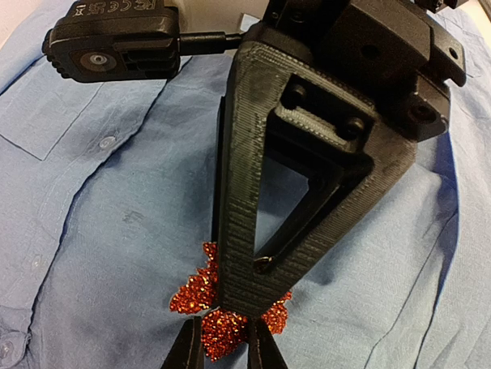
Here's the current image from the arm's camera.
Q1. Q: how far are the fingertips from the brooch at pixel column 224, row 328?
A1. 9 mm from the fingertips.

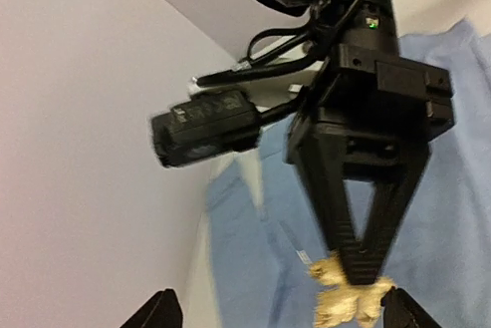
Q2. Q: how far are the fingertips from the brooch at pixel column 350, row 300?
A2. 73 mm from the fingertips.

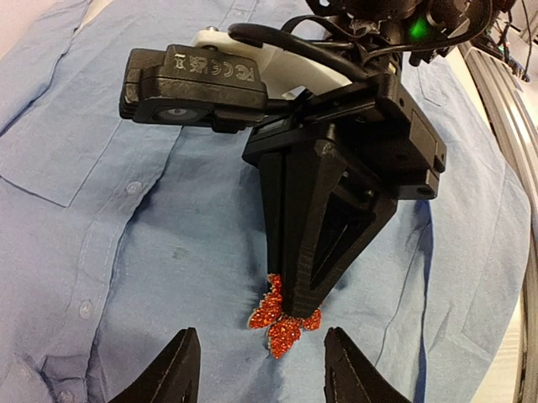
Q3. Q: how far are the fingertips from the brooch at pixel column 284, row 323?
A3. 40 mm from the fingertips.

